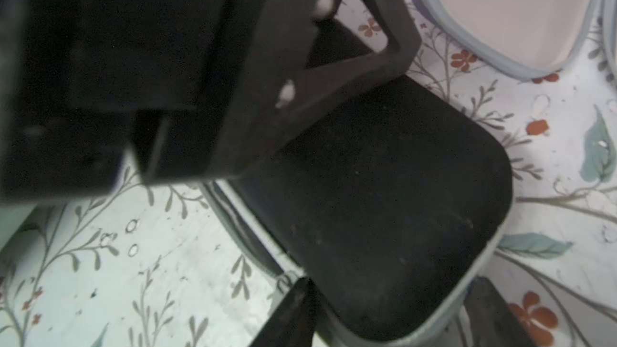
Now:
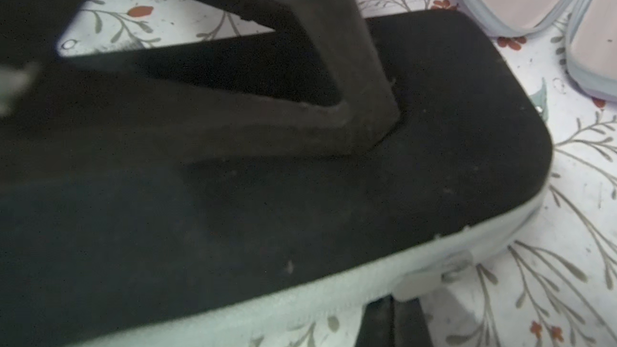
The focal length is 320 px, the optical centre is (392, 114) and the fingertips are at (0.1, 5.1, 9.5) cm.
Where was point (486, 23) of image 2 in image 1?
[511, 70]
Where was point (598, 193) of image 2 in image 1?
out of view
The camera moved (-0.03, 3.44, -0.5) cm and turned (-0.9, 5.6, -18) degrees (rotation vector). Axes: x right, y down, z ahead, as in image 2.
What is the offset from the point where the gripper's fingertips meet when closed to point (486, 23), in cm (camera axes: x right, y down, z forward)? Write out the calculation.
Same point in image 1: (511, 70)
Lens distortion: small
With the camera's turn undone = (511, 70) rotated by (0.9, -5.6, 18) degrees = (485, 99)
Disparity in y = 99 − 23 = 76 px
Pixels from centre = 99 − 114 = -15 px
Depth = (focal length × move down − pixels from centre × move ahead) ÷ disparity = (320 × 3.44 − (-15) × (-0.5)) ÷ 76 = (1100.8 − 7.5) ÷ 76 = 1093.3 ÷ 76 = 14.4 cm
Right of the camera ≈ 4.2 cm
Down from the camera ≈ -3.8 cm
Offset = (right, down, depth) − fingertips = (4.2, -3.8, 14.4) − (0.1, 5.1, 9.5) = (4.1, -8.9, 4.9) cm
Between the fingers? no
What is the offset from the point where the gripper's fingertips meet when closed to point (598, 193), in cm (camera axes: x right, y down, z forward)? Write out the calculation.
Same point in image 1: out of view, so can't triangulate
Depth ≈ 12.2 cm
Right of the camera ≈ 7.9 cm
Down from the camera ≈ 2.8 cm
Offset = (right, down, depth) − fingertips = (7.9, 2.8, 12.2) − (0.1, 5.1, 9.5) = (7.8, -2.3, 2.7) cm
Between the fingers? no
